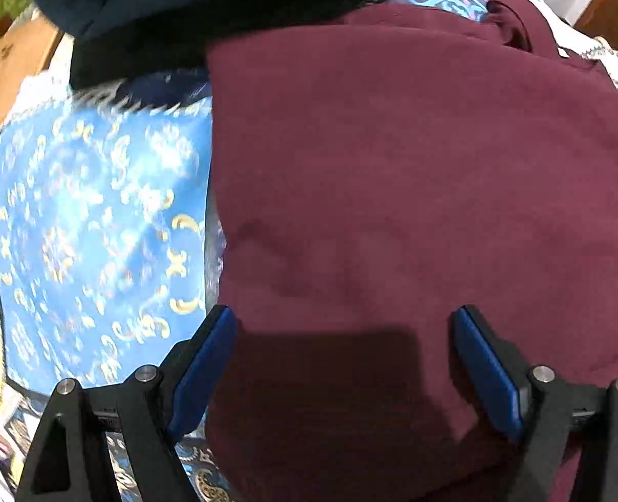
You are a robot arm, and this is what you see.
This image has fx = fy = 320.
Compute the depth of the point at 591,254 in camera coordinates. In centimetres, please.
About 10.5 centimetres from the camera.
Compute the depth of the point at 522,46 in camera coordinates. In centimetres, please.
About 16.1 centimetres from the camera.
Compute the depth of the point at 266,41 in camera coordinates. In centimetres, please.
About 15.2 centimetres from the camera.
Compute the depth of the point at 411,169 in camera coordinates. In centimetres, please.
About 12.8 centimetres from the camera.
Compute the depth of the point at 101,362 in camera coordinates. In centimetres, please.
About 13.5 centimetres from the camera.
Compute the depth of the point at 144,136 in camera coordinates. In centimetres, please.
About 16.0 centimetres from the camera.
